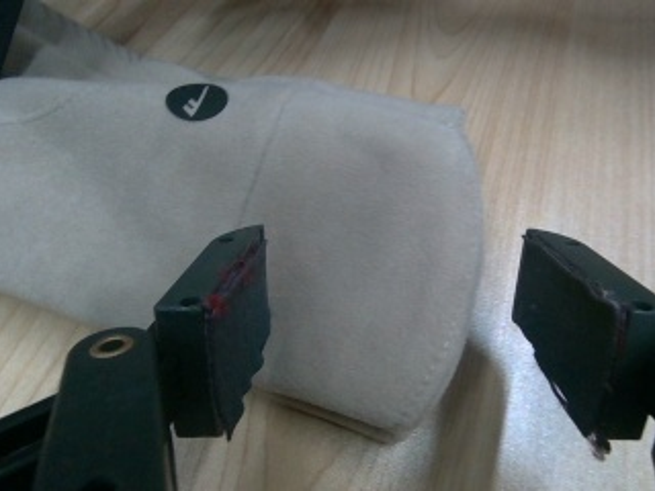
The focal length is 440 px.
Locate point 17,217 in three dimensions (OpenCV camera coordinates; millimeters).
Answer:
(-77, -7, 113)

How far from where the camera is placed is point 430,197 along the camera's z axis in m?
0.112

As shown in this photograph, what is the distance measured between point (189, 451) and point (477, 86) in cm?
14.9

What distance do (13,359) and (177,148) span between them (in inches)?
2.65

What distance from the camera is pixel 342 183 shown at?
116mm

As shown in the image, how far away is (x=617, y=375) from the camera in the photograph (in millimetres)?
66

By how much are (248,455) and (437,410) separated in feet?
0.149

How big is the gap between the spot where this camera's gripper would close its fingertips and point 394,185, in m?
0.022

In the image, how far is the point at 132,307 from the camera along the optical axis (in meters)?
0.106

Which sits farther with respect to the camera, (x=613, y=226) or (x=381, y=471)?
(x=613, y=226)

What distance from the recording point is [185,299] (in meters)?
0.068

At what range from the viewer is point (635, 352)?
0.065 metres

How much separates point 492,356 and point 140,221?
9.6 cm

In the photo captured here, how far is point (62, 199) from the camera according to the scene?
0.379ft

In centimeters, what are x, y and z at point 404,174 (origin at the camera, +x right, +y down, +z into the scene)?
(2.0, -1.9, 11.6)

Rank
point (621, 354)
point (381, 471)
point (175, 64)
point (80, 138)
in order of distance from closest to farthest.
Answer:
point (621, 354)
point (381, 471)
point (80, 138)
point (175, 64)

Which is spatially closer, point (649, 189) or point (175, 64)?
point (649, 189)

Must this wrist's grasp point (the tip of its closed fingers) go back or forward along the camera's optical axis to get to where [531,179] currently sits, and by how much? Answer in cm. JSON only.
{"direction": "forward", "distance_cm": 2.8}

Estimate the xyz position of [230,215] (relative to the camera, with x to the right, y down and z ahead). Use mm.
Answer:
(-25, -8, 117)

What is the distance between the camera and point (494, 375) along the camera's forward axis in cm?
11.0

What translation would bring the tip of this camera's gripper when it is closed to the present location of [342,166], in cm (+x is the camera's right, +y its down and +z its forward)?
(-1.2, -2.7, 0.6)

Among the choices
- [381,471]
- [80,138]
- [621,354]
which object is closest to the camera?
[621,354]

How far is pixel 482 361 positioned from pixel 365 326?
36mm

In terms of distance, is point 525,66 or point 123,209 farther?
point 525,66

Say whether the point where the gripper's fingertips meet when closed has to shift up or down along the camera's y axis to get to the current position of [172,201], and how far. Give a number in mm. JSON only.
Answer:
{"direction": "up", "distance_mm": 18}

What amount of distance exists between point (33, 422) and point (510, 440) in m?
0.095

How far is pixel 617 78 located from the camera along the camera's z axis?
163mm
